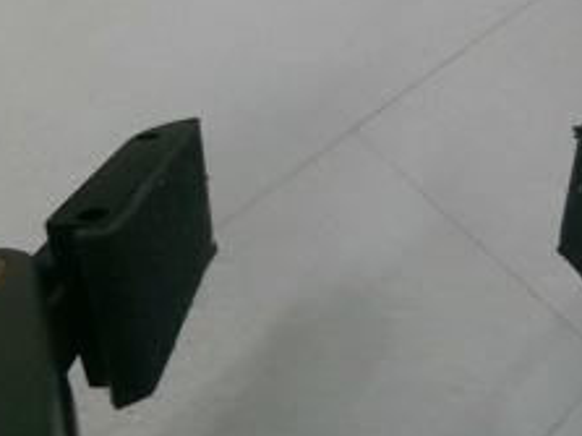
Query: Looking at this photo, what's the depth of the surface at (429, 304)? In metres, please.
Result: 0.138 metres
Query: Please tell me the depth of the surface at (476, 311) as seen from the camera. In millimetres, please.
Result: 135 millimetres
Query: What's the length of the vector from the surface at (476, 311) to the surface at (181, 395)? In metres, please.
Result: 0.073 metres
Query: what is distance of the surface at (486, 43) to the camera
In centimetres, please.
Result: 17.6 centimetres
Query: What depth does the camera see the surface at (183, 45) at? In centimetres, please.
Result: 18.9 centimetres
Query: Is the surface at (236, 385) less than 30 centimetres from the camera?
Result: yes
